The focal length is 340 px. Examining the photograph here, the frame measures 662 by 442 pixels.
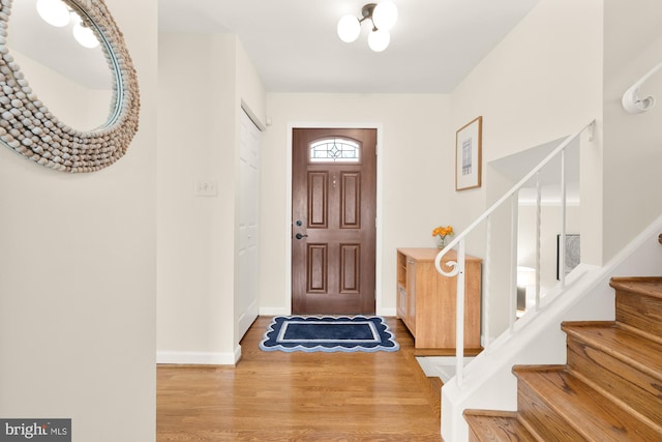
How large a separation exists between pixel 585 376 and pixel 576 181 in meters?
1.60

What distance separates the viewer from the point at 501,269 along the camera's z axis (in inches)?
110

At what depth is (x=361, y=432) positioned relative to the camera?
171 centimetres

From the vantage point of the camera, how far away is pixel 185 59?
8.11 feet

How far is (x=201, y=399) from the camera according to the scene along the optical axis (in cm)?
202

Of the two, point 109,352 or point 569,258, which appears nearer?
point 109,352

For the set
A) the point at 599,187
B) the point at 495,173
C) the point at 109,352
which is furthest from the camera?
the point at 495,173

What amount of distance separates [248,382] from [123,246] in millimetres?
1475

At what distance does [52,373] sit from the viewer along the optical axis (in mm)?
851

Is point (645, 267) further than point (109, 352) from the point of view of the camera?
Yes

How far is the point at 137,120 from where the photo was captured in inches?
44.2

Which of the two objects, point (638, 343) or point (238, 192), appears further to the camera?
point (238, 192)

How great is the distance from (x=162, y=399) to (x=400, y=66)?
10.1ft

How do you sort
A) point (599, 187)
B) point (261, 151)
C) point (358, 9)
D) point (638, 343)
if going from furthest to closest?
point (261, 151)
point (358, 9)
point (599, 187)
point (638, 343)

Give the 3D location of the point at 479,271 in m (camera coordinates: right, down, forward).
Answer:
(1.20, 0.41, 2.77)

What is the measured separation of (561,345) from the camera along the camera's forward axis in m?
1.55

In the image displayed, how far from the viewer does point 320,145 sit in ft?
12.2

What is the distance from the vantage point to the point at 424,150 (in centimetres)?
368

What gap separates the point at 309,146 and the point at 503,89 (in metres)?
1.91

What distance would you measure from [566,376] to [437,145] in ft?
8.68

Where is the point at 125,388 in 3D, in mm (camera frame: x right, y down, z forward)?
(-674, 550, 1125)

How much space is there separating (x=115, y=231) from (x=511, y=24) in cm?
271

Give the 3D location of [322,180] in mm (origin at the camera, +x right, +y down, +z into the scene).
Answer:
(-95, -437, 3715)
